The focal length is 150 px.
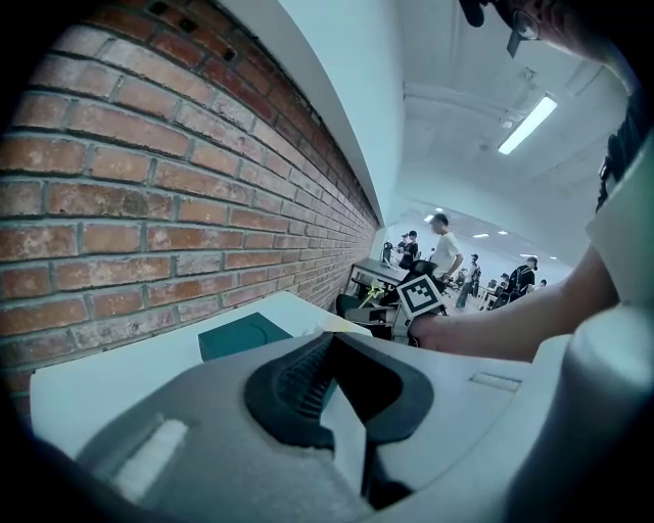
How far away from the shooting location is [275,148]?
373 millimetres

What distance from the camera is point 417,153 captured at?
238.8 centimetres

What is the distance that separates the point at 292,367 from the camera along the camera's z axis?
6.2 centimetres

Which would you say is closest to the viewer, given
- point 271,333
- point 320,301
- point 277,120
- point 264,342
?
point 264,342

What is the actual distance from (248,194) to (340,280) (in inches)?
50.70

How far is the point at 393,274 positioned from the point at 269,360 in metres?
2.031

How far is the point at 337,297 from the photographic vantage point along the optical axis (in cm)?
147.7

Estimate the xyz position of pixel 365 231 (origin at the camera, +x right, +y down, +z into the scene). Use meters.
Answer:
(0.458, -0.351, 1.898)

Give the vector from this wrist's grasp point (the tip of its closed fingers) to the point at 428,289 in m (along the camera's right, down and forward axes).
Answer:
(0.169, 0.001, 0.134)

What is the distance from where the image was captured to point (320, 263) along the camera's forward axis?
36.58 inches

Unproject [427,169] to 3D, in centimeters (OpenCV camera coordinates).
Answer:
(186.1, -170.5, 238.1)

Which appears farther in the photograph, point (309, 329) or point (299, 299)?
point (299, 299)

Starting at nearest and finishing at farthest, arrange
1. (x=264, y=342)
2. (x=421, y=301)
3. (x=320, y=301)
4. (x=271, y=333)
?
(x=421, y=301) → (x=264, y=342) → (x=271, y=333) → (x=320, y=301)

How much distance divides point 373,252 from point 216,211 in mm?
2946

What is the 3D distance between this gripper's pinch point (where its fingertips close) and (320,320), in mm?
446

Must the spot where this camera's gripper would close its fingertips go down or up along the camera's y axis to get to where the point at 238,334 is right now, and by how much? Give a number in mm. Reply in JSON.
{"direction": "down", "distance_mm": 95}

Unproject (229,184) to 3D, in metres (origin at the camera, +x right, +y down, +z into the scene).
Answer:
(-0.231, -0.174, 0.302)

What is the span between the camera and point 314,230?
74.0 centimetres

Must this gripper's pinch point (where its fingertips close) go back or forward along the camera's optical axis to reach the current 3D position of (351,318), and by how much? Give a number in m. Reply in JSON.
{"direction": "forward", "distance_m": 0.214}

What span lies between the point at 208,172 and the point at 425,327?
51.1 centimetres

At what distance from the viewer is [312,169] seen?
560 millimetres

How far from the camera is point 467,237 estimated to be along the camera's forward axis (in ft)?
11.007

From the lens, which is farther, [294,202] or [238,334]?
[294,202]

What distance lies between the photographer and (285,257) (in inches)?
23.62

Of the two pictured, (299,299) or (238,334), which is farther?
(299,299)

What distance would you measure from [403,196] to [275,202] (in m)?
2.912

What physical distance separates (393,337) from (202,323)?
0.453 metres
